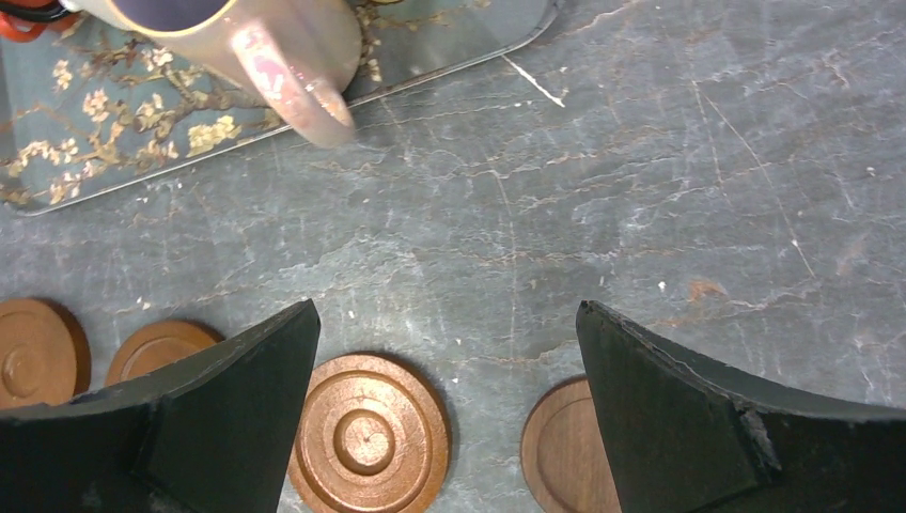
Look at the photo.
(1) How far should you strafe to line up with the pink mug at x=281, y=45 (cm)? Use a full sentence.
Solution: I need to move sideways to line up with the pink mug at x=281, y=45, and the move is 8.2 cm to the left.
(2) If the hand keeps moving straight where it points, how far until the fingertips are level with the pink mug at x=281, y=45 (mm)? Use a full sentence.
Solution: The along-axis distance from the fingertips to the pink mug at x=281, y=45 works out to 144 mm.
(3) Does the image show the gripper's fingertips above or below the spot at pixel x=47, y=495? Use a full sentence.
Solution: In the image, the gripper's fingertips are above the spot at pixel x=47, y=495.
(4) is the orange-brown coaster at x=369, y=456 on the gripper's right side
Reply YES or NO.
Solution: NO
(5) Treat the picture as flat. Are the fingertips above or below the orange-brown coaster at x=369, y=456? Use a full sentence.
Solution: In the picture, the fingertips are above the orange-brown coaster at x=369, y=456.
